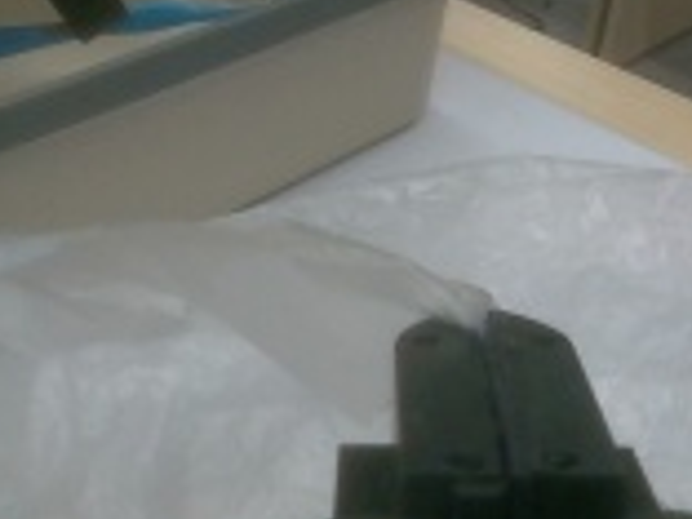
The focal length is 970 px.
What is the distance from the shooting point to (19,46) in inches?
18.40

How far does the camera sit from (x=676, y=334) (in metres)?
0.348

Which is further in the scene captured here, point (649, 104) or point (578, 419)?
point (649, 104)

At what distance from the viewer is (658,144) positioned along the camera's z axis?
0.489m

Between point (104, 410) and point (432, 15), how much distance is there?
224 mm

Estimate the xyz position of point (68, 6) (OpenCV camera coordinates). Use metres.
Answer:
(-0.109, -0.099, 0.393)

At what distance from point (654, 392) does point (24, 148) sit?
0.726ft

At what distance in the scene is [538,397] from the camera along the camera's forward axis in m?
0.091

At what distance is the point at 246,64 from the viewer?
0.353 meters

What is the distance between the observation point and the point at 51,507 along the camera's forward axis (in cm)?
27.4

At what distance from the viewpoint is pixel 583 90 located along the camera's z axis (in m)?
0.524

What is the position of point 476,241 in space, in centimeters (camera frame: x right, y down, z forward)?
(5.2, -0.7, 38.0)

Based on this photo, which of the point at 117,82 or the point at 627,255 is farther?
the point at 627,255

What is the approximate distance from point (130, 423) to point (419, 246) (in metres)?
0.141

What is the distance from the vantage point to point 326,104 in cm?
39.9

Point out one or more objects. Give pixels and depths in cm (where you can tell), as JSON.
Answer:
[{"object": "toothbrush", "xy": [51, 33]}, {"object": "bin", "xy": [184, 82], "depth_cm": 33.2}]

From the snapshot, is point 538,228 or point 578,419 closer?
point 578,419
